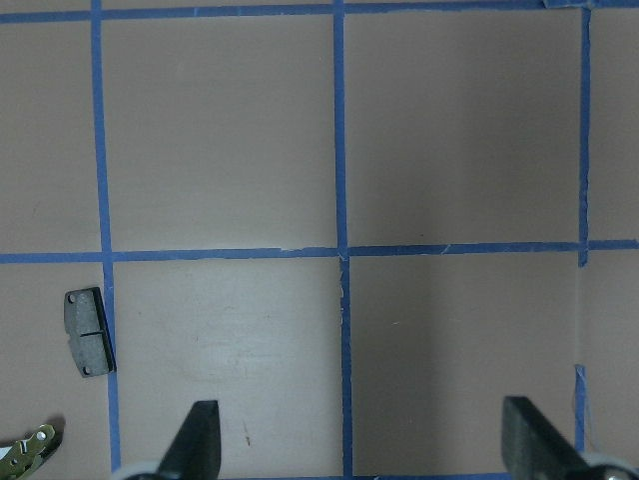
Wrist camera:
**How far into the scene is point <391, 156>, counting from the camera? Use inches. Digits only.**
18.3

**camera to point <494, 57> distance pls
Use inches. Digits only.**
18.0

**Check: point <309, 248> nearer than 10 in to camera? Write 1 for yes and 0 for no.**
0

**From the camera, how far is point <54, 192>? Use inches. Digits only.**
18.4

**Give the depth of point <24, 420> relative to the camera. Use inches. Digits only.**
19.0

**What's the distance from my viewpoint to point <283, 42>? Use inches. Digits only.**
18.0

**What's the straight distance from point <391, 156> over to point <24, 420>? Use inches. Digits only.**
18.4

